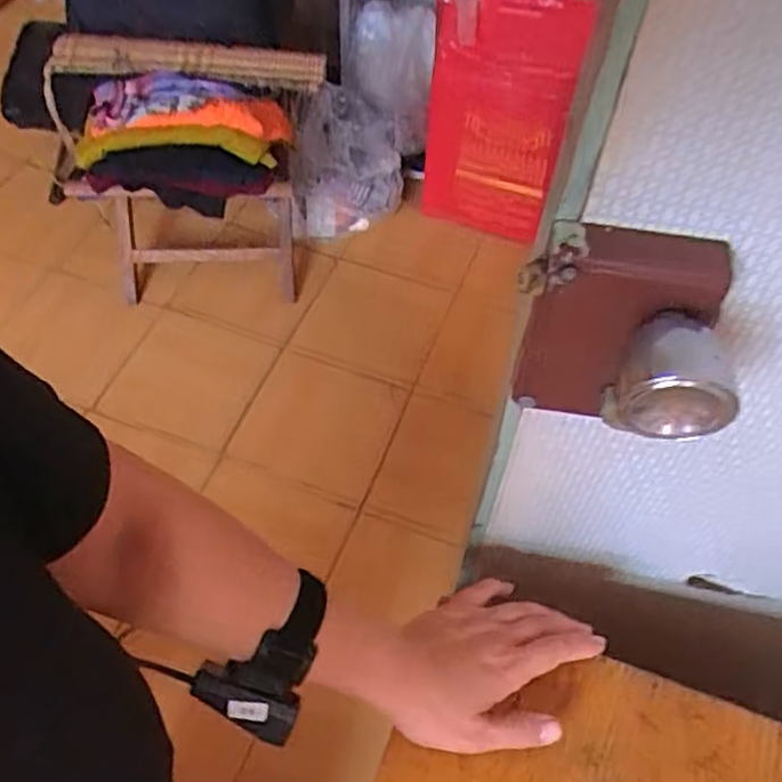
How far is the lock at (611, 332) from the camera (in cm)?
34.9
